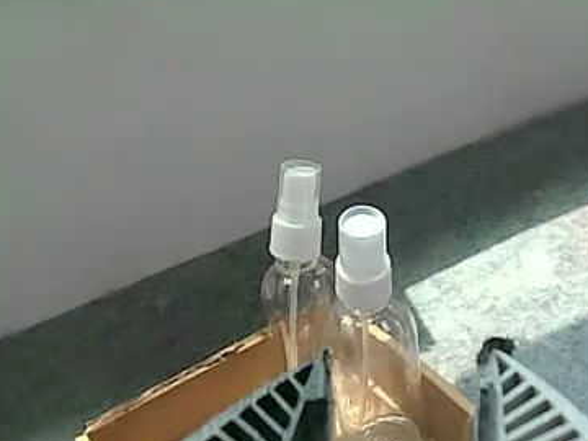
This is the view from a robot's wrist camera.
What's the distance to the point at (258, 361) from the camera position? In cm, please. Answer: Approximately 38.9 centimeters.
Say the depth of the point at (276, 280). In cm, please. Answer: Somewhere near 34.1 centimeters.
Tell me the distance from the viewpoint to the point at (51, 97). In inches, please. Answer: I'd estimate 16.9 inches.
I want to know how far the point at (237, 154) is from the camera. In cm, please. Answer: Maybe 49.9 centimeters.
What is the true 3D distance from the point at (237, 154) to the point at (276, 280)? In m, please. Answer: The distance is about 0.175 meters.
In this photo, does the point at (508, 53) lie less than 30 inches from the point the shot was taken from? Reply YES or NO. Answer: YES
